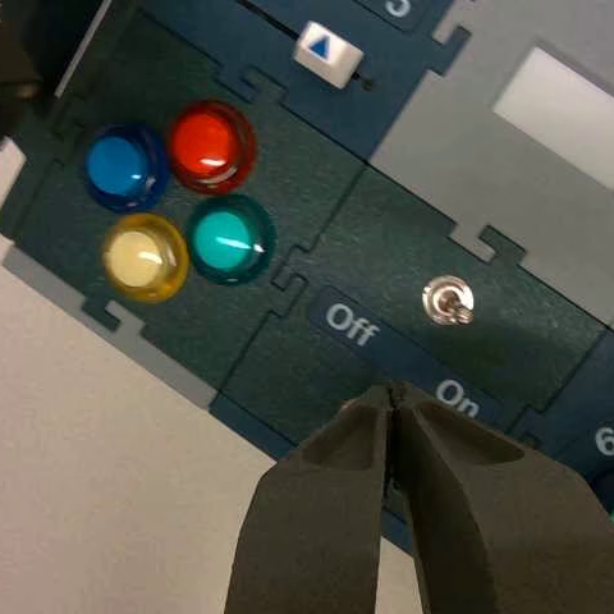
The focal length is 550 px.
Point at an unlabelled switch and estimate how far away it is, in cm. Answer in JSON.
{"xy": [448, 299], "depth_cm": 19.2}
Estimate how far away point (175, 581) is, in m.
0.318
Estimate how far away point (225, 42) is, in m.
0.192
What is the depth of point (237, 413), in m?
0.207
